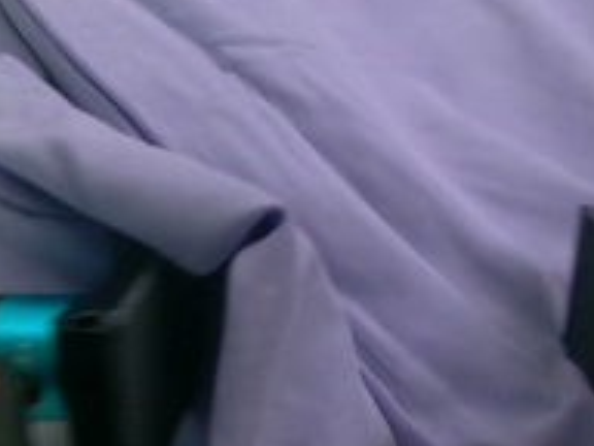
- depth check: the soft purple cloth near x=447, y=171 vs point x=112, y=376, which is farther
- the soft purple cloth near x=447, y=171
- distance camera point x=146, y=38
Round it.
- 10 centimeters
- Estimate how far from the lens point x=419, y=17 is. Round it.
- 15 centimeters
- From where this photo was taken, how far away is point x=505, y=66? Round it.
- 14 centimeters
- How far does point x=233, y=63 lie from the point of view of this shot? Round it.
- 11 centimeters
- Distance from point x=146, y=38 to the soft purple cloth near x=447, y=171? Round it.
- 5 centimeters
